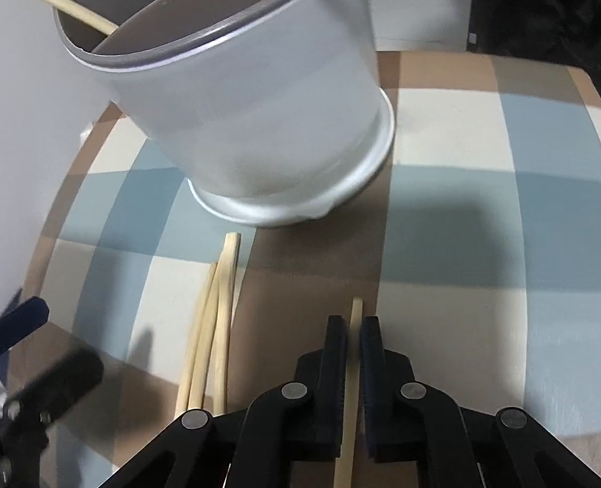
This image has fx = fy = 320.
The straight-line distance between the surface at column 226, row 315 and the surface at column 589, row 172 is 20.8 cm.
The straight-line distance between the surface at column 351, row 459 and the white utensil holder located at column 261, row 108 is 13.7 cm.
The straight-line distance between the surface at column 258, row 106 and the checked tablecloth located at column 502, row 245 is 11.8 cm.
